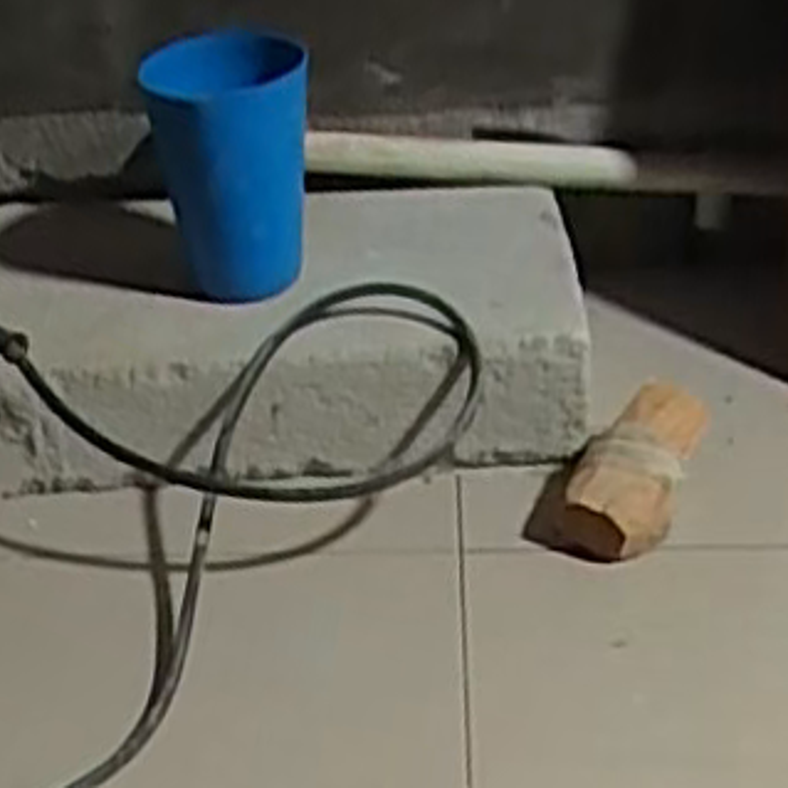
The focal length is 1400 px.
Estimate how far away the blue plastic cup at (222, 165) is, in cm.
69.4
